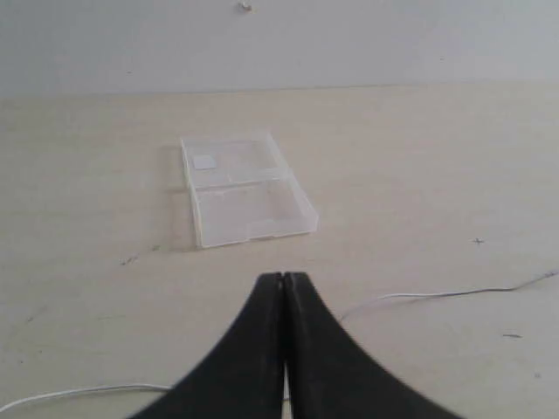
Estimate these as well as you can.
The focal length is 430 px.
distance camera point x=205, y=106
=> 0.629 metres
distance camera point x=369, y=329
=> 0.325 metres
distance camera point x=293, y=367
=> 0.093 metres
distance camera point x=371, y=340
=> 0.318 metres
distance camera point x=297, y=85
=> 0.699 metres
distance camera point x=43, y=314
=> 0.319 metres
